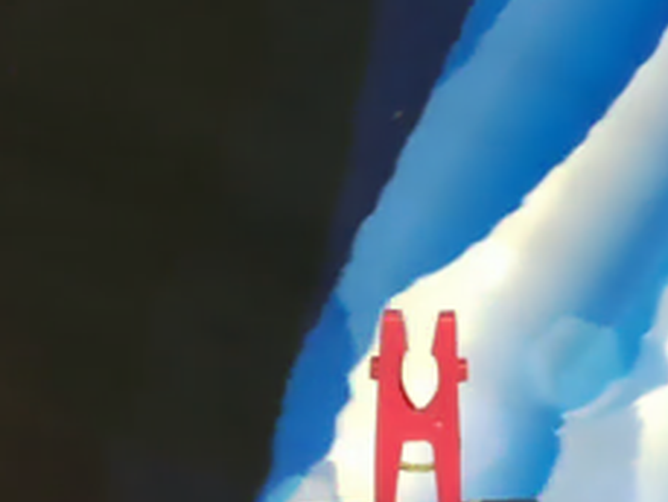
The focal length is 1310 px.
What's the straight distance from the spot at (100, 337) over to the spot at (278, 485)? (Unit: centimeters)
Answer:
Around 6 centimeters
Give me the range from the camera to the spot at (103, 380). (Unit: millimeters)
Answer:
Around 354 millimeters
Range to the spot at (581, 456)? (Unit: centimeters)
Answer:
Around 36 centimeters
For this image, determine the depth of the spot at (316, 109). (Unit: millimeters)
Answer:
Around 344 millimeters
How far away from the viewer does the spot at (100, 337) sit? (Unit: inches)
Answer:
Around 14 inches
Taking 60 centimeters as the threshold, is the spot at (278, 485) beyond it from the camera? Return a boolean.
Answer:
False
